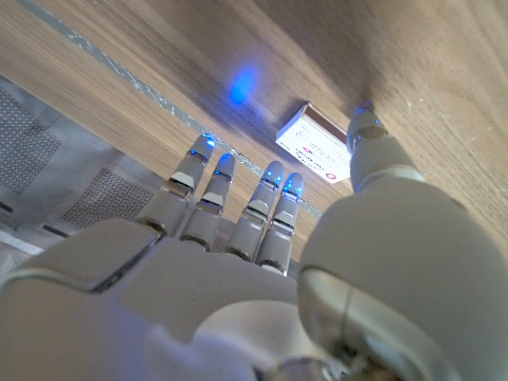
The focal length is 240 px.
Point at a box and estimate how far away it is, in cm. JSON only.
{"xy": [312, 138], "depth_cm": 14.5}
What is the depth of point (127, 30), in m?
0.156
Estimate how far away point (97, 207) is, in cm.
38.9
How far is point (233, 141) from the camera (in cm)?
21.5
